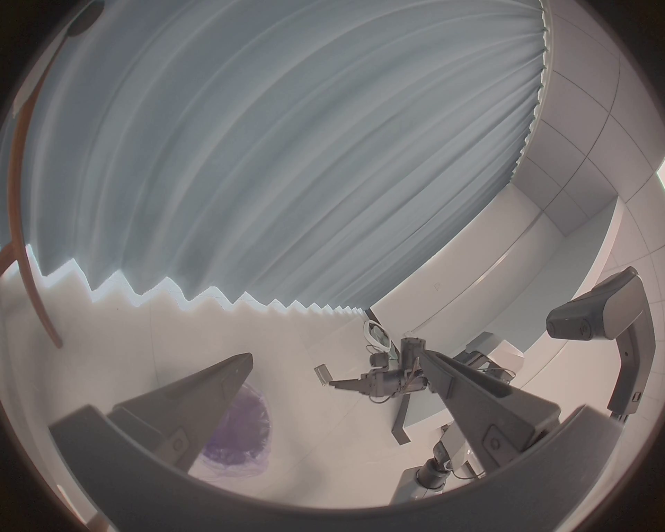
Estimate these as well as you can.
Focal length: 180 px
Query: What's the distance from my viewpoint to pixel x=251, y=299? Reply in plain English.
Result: The camera is separated from pixel x=251, y=299 by 96.5 centimetres.
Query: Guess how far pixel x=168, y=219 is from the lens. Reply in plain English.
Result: From the viewpoint of this photo, pixel x=168, y=219 is 39.1 centimetres away.
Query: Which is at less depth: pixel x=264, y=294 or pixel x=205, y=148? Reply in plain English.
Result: For pixel x=264, y=294 versus pixel x=205, y=148, closer to the camera is pixel x=205, y=148.
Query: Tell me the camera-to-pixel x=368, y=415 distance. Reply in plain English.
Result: Measured from the camera, pixel x=368, y=415 is 94.7 centimetres away.
